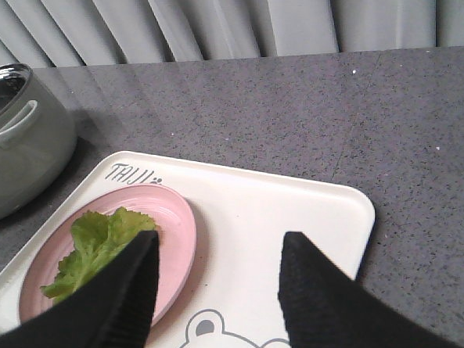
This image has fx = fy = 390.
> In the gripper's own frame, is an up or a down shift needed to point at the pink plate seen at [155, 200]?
The gripper should go down.
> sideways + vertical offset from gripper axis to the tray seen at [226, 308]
It's 0.4 cm to the right and 17.3 cm down.
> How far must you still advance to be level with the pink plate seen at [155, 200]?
30.5 cm more.
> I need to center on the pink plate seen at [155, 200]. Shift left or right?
The pink plate seen at [155, 200]? left.
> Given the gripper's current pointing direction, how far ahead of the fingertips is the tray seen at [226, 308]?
Estimated 17.0 cm.
